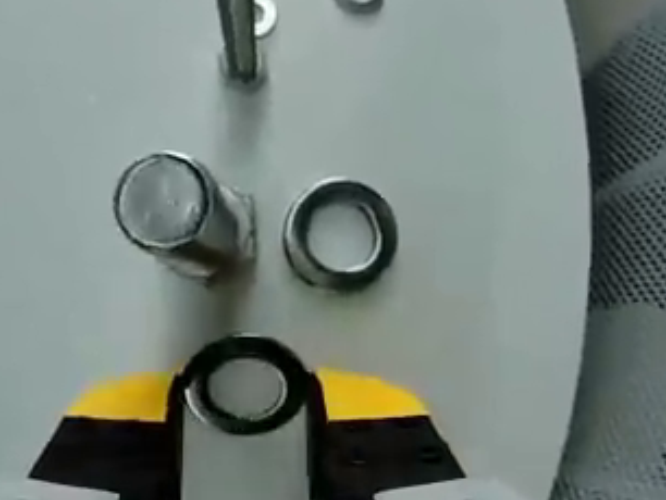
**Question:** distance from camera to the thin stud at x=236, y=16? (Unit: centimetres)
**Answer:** 10.4 cm

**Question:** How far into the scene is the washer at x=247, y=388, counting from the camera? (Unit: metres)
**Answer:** 0.141 m

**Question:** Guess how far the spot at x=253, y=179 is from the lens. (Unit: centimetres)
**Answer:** 14.5 cm

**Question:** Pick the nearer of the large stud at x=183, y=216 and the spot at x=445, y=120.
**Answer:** the large stud at x=183, y=216

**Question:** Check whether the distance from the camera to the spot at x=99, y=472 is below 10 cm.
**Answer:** yes

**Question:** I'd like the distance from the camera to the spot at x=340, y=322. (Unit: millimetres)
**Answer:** 147 mm

